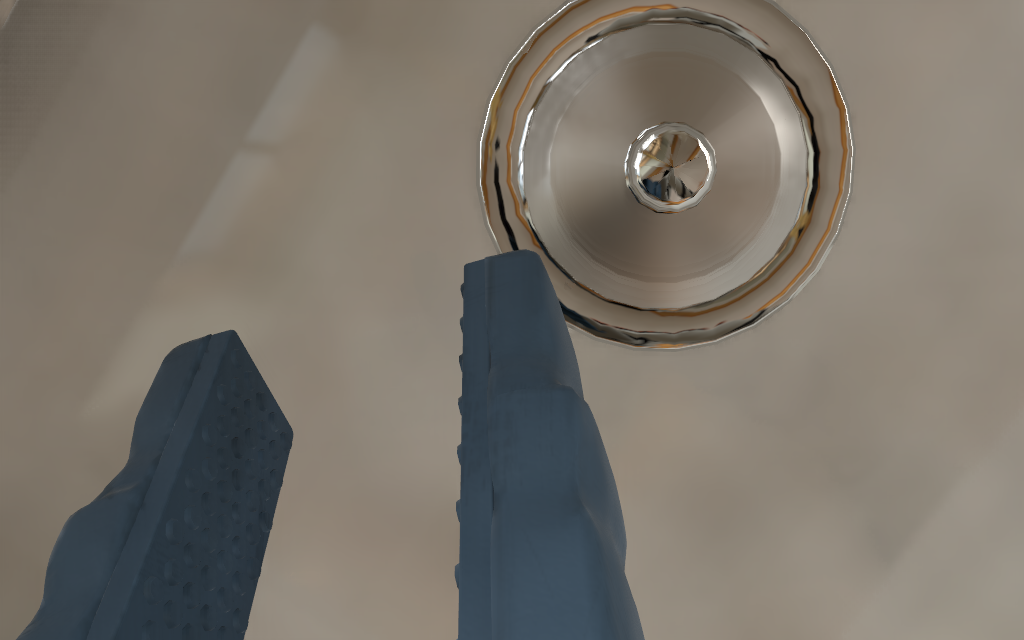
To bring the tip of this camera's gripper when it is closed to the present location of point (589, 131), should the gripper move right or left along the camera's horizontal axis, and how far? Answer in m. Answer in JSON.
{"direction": "right", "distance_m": 0.023}

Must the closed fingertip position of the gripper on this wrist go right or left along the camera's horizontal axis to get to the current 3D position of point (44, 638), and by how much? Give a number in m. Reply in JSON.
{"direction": "left", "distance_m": 0.042}

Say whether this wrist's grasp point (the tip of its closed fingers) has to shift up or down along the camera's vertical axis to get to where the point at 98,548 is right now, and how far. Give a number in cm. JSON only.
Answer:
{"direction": "down", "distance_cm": 2.5}

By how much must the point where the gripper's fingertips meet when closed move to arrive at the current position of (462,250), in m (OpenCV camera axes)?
(-0.008, -0.018, 0.092)

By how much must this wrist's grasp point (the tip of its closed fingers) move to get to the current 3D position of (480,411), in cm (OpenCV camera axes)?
(0.1, 1.0, -3.5)

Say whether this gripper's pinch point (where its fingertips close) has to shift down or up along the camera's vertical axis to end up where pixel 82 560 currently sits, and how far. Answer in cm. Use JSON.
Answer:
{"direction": "down", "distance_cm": 2.6}

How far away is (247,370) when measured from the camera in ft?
0.446

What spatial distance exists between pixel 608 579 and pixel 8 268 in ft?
0.703

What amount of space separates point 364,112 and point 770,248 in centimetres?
10.4

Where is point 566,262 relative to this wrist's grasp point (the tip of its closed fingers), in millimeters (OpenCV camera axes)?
(18, -15, 86)

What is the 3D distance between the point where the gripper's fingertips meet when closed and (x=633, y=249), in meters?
0.090

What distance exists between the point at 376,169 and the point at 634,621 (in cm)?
16.4

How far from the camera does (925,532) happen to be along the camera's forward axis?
0.231 metres

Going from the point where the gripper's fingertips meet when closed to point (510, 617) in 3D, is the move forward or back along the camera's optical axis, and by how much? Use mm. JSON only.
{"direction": "back", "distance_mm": 60}

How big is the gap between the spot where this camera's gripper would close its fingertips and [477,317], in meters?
0.019

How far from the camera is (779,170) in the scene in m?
0.214

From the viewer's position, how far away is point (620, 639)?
0.075 m

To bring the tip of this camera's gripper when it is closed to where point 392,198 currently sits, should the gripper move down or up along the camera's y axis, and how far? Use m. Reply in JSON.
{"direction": "up", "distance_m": 0.031}

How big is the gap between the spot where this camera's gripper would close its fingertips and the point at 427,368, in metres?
0.100

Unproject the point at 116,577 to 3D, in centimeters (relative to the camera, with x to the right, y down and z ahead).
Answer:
(-4.2, 2.7, 9.7)
